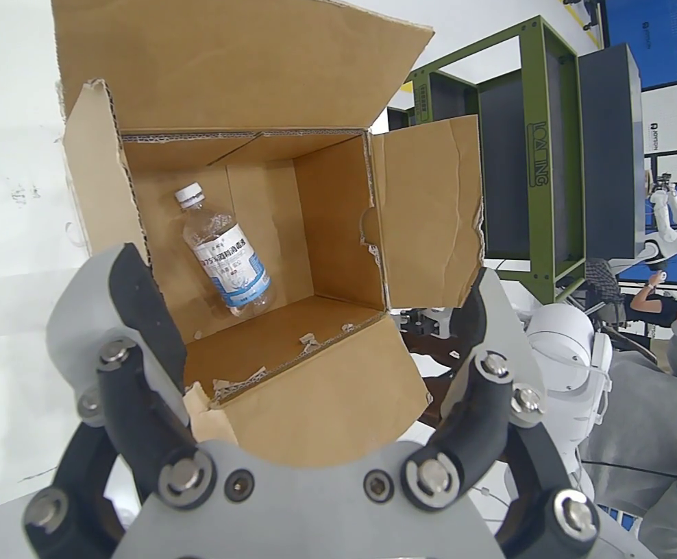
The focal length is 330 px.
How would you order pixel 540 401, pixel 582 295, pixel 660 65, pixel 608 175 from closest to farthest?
pixel 540 401
pixel 608 175
pixel 582 295
pixel 660 65

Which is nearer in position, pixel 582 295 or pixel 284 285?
pixel 284 285

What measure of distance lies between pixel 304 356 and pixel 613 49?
148.5 cm

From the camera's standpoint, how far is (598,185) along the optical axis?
1158 mm

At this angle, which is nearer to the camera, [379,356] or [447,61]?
[379,356]

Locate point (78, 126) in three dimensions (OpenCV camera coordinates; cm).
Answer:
(-13.5, -7.9, 15.0)

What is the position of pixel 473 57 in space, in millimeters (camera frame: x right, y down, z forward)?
(922, -1499, 2132)

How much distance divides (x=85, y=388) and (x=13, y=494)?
16.24 inches

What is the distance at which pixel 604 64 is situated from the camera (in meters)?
1.076

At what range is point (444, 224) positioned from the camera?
15.59 inches

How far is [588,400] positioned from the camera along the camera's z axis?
16.28 inches

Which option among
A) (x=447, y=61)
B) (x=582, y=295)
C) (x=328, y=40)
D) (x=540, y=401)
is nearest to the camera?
(x=540, y=401)

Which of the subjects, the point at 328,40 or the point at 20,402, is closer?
the point at 328,40

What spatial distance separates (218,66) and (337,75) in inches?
4.45

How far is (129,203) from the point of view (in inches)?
4.99

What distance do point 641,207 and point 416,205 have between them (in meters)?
1.306

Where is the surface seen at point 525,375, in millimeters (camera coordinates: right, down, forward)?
(50, 26, 92)

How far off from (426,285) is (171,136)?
0.329m

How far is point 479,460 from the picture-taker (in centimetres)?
7.1

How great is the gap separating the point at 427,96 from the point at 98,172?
1.077 metres

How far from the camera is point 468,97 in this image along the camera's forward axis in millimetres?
1226

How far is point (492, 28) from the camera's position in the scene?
7.452 ft

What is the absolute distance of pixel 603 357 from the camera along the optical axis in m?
0.404
